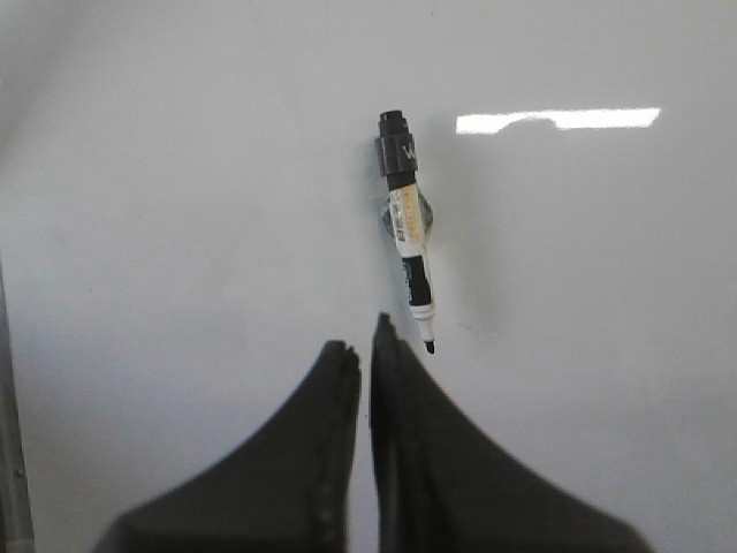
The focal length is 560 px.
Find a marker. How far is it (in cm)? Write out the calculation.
Location: (395, 143)
Opposite edges: (390, 112), (426, 348)
Size in pixels = √((426 − 390)² + (348 − 112)²) = 239 px
Real size ≈ 13.6 cm
Distance = focal length × real size ÷ size in pixels = 560 × 13.6 ÷ 239 = 31.9 cm
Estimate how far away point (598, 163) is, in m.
0.328
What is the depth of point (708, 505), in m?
0.350
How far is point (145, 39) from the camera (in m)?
0.339
